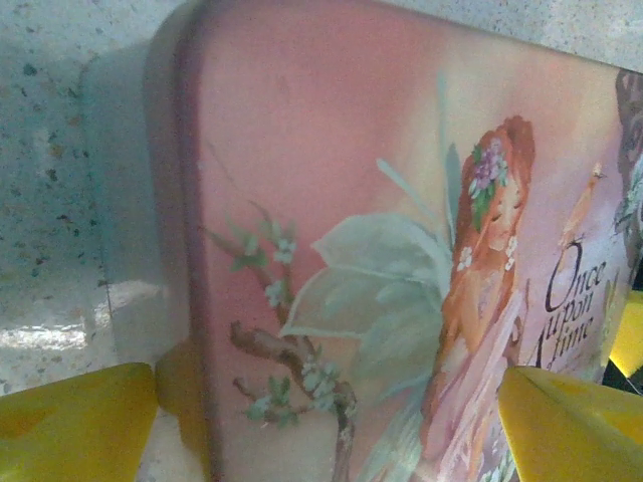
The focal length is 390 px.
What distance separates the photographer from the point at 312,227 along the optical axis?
0.063 meters

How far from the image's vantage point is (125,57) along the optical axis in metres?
0.106

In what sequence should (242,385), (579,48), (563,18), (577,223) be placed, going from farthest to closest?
1. (579,48)
2. (563,18)
3. (577,223)
4. (242,385)

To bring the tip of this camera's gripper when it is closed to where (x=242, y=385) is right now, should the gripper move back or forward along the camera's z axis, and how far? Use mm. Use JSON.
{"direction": "back", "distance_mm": 30}

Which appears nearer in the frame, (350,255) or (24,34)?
(350,255)

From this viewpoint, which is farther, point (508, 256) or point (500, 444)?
point (500, 444)

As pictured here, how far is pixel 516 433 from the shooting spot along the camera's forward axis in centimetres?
8.6

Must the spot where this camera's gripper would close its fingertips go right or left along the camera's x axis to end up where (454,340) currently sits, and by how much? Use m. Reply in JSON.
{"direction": "right", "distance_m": 0.032}

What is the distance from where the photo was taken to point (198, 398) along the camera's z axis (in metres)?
0.063

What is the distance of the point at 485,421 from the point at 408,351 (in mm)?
66

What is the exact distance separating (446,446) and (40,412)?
101 mm

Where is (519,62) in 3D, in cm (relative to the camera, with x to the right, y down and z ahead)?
(4.3, -3.8, 8.4)

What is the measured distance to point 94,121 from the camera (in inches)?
4.16

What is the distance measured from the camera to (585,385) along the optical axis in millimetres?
77

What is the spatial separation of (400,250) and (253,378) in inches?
1.39

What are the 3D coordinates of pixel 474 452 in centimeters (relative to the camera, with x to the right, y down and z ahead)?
(5.1, 7.0, 12.8)

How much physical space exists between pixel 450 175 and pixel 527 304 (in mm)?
68

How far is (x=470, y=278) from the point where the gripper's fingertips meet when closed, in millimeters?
43

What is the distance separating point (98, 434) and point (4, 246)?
0.212 ft

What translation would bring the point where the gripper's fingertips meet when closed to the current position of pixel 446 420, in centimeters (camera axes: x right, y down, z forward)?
(3.3, 1.5, 1.3)

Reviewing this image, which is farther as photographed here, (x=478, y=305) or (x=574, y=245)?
(x=574, y=245)

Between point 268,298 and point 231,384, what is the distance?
15 millimetres

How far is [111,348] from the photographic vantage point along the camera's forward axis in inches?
5.11

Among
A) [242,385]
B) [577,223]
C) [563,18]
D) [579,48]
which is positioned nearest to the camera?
[242,385]

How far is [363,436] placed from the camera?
0.277 ft

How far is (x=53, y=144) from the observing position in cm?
10.5

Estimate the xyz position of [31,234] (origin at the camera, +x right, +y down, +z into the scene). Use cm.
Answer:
(-8.0, -0.2, 10.7)
